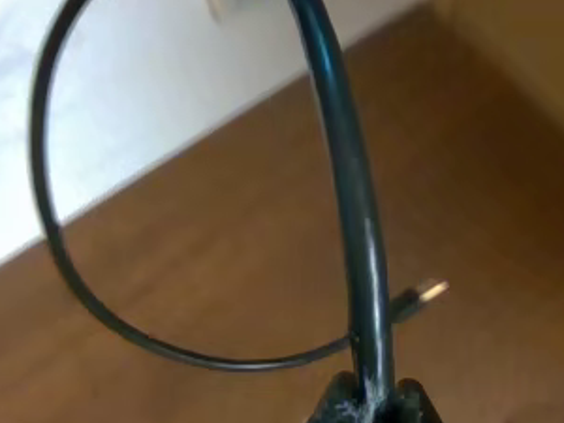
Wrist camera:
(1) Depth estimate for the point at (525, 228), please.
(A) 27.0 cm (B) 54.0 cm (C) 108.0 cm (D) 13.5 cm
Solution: B
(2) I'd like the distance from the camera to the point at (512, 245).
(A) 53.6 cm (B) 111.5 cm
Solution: A
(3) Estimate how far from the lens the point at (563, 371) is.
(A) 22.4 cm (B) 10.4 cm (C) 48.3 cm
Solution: C
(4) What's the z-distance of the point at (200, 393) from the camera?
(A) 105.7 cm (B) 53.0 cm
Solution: B
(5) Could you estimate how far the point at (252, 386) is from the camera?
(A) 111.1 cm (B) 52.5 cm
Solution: B
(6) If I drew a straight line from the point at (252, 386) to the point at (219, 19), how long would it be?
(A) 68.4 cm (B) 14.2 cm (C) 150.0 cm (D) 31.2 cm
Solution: D
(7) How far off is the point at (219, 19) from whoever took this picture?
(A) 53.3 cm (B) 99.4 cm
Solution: A
